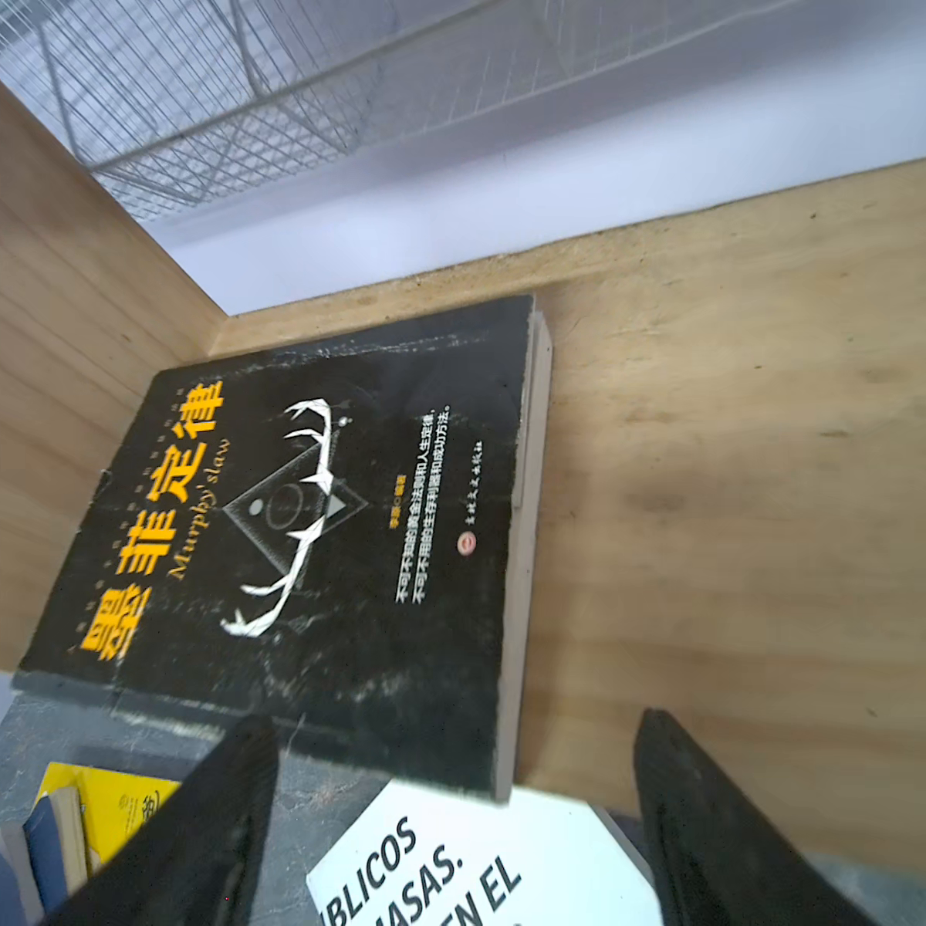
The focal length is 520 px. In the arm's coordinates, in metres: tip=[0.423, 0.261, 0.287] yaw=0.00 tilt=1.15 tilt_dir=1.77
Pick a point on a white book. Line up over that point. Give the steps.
White book: at (437, 860)
Spot straight below the gripper: (532, 778)
Offset right in the image ≈ -0.105 m
Offset up in the image ≈ -0.016 m
Image right, in the arm's axes = (cos(yaw), sin(yaw)) = (cos(0.00), sin(0.00)) = (1.000, 0.000)
Image up, in the arm's axes = (-sin(yaw), cos(yaw)) = (0.000, 1.000)
Move = offset right × image right + offset up × image up = -0.105 × (1.000, 0.000) + (-0.016) × (0.000, 1.000) = (-0.105, -0.016) m
New position = tip + move = (0.423, 0.261) + (-0.105, -0.016) = (0.318, 0.245) m
Distance to move = √((-0.105)² + (-0.016)²) = 0.106 m
Lined up before moving (within 0.02 m)? 0.106 ≥ 0.02, so no
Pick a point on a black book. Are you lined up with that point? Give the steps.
Black book: at (299, 570)
Spot straight below the gripper: (532, 778)
Offset right in the image ≈ -0.070 m
Offset up in the image ≈ 0.059 m
Image right, in the arm's axes = (cos(yaw), sin(yaw)) = (cos(0.00), sin(0.00)) = (1.000, 0.000)
Image up, in the arm's axes = (-sin(yaw), cos(yaw)) = (0.000, 1.000)
Move = offset right × image right + offset up × image up = -0.070 × (1.000, 0.000) + 0.059 × (0.000, 1.000) = (-0.070, 0.059) m
New position = tip + move = (0.423, 0.261) + (-0.070, 0.059) = (0.353, 0.320) m
Distance to move = √((-0.070)² + 0.059²) = 0.092 m
Lined up (within 0.02 m)? 0.092 ≥ 0.02, so no
